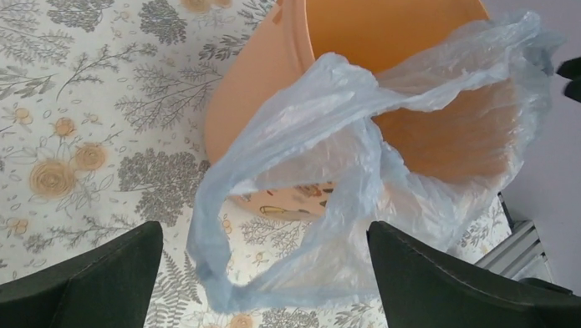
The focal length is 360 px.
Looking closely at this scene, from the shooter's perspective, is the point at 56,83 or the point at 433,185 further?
the point at 56,83

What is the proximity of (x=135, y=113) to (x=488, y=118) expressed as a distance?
360 millimetres

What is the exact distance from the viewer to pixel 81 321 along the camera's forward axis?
0.08 m

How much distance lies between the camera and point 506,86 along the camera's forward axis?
335mm

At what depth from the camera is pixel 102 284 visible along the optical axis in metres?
0.09

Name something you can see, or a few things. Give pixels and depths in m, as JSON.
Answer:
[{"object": "bin", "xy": [384, 26], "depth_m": 0.388}, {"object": "bag", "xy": [351, 143], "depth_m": 0.190}]

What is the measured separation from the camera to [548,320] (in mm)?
55

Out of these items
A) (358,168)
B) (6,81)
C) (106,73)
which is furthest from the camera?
(106,73)

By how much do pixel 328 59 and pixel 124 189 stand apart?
27.6cm

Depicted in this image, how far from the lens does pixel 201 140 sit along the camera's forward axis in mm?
430

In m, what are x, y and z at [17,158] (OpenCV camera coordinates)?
(-0.260, -0.005, 0.327)

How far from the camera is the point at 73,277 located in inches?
3.20

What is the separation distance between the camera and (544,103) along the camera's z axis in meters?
0.34

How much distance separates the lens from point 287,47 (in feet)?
0.77

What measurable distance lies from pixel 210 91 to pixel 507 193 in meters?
0.69

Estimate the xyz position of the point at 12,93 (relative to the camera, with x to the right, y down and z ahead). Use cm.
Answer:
(-27.2, -6.9, 33.8)

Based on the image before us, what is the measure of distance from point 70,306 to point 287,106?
5.12 inches

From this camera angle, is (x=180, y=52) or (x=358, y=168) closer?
(x=358, y=168)
